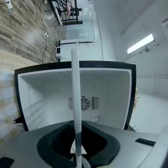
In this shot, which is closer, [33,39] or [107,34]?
[33,39]

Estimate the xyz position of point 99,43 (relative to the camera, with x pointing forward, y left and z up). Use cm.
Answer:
(293.1, -79.8, 203.1)

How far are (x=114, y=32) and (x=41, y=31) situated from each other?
345.9 cm

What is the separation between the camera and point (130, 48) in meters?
2.119

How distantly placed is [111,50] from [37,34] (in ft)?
10.192

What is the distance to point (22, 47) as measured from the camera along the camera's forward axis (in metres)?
0.817

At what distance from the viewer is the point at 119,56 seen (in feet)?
9.716

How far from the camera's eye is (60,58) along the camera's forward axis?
2.875 metres

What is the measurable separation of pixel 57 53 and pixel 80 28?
195.2cm

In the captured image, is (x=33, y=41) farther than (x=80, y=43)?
No

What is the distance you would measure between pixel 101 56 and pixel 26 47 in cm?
291.0

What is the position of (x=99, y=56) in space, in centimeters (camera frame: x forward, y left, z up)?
(297.0, -74.7, 130.2)

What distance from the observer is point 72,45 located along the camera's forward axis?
2.889 m

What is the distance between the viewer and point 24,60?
0.253 m

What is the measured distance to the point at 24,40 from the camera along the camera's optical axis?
84.3cm

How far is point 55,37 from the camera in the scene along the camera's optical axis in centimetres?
243.5

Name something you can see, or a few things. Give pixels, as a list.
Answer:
- shelf (75,106)
- fan vent (84,104)

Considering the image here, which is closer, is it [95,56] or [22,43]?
[22,43]
